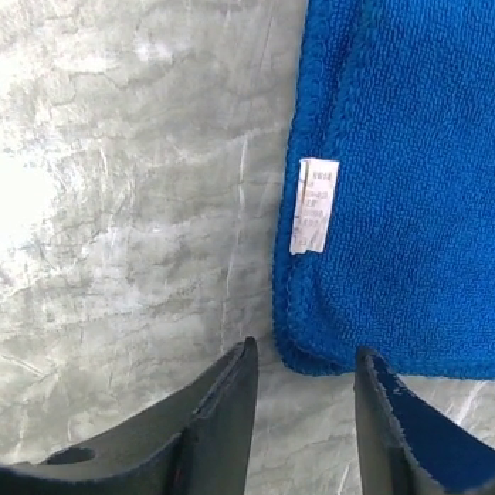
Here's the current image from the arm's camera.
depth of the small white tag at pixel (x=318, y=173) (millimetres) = 136
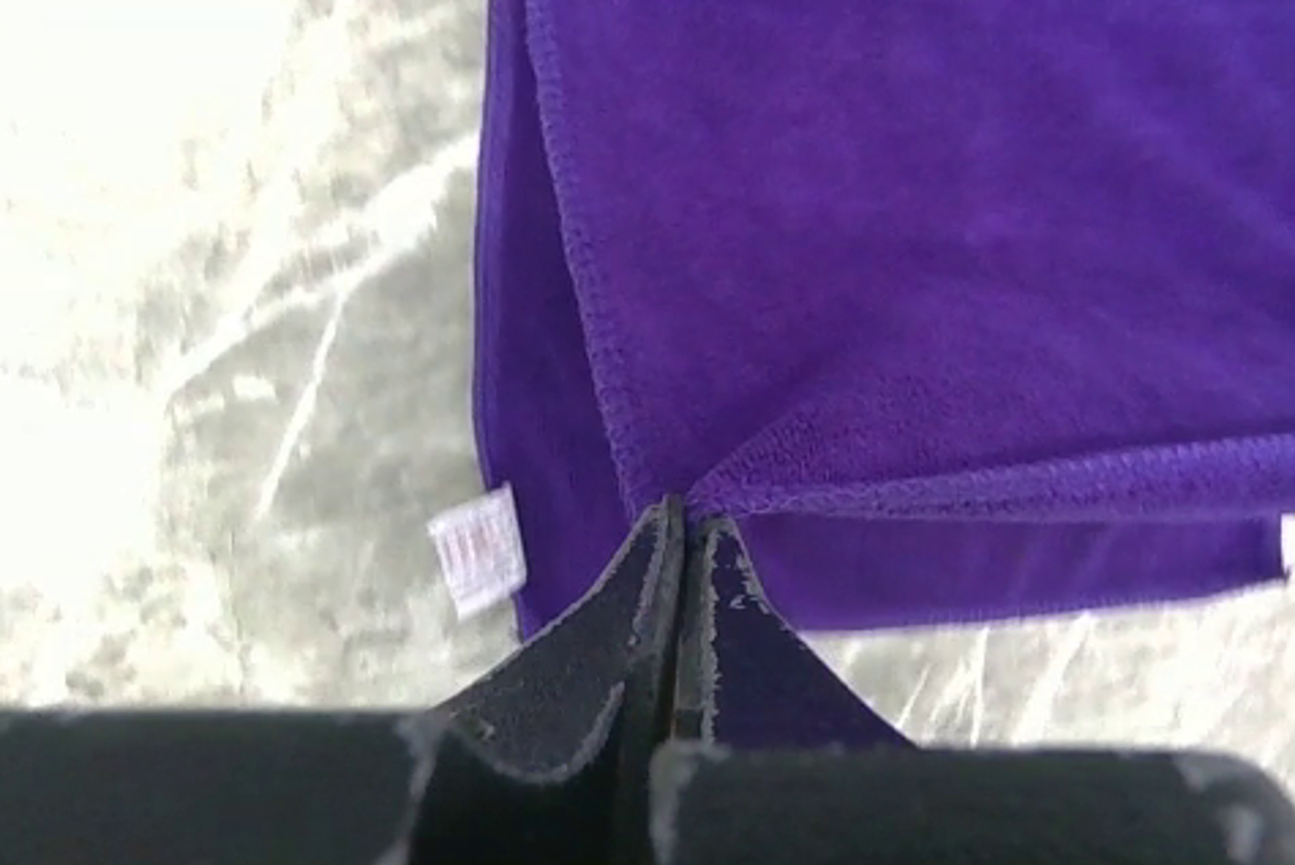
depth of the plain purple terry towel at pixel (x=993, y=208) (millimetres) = 292
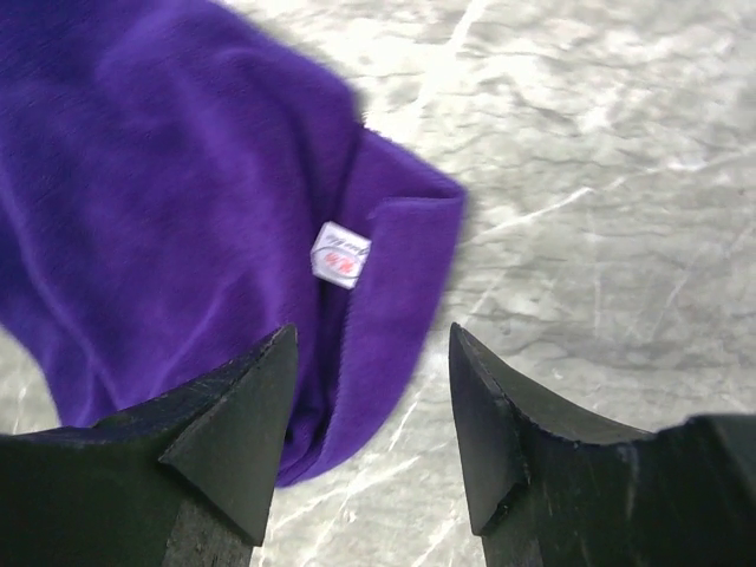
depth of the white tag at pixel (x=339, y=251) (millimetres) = 217
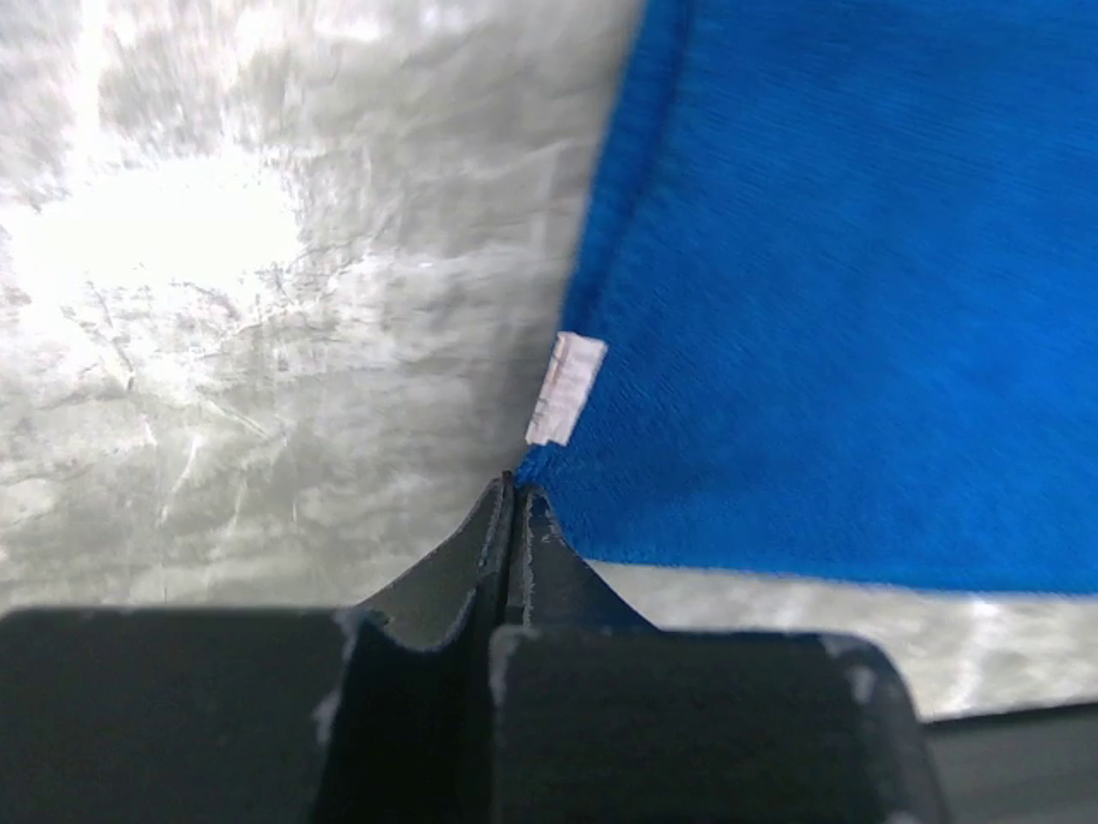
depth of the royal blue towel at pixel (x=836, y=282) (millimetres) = 151
